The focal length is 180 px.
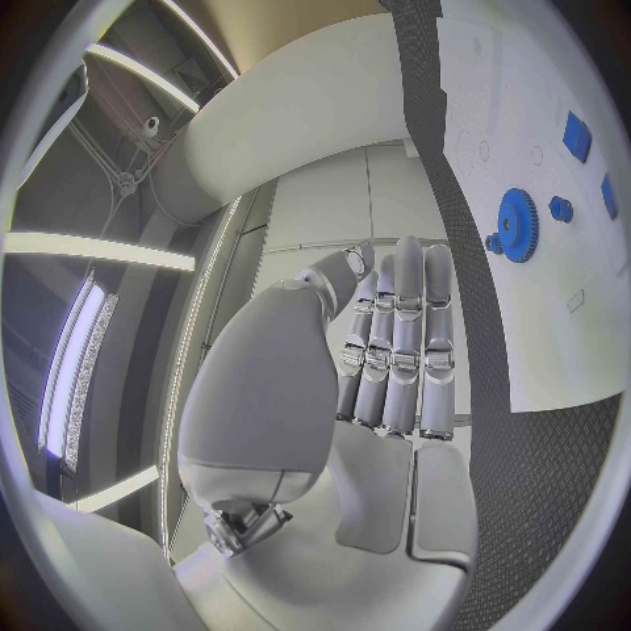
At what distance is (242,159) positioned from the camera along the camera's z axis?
1113 millimetres

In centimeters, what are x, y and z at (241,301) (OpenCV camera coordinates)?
(-71.7, -11.7, 156.5)

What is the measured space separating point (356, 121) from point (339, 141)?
185mm

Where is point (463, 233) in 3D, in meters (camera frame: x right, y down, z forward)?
(0.249, -0.116, 0.236)

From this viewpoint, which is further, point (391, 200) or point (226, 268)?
point (226, 268)

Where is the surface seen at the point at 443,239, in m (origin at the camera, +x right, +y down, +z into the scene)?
(0.763, -0.379, 0.899)

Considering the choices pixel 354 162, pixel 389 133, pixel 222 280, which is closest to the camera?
pixel 389 133

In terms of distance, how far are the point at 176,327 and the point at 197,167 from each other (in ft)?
3.40

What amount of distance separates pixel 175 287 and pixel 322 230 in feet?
4.59

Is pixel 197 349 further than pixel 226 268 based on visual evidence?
No

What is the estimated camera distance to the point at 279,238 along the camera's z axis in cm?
128.5

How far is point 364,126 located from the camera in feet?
3.17

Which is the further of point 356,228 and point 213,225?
point 213,225

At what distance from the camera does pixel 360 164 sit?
1.26m

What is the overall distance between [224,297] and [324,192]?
124.7 cm

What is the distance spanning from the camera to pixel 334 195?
4.066 ft

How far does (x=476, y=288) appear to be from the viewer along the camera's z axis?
214 millimetres

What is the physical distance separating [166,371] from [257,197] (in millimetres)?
1937

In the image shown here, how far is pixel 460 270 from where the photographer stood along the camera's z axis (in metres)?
0.27

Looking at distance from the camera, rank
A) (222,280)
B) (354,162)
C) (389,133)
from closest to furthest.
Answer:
(389,133)
(354,162)
(222,280)

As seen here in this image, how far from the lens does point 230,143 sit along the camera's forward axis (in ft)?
3.19

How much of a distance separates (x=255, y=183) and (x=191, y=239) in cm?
87.1

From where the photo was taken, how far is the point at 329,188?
1.28 metres
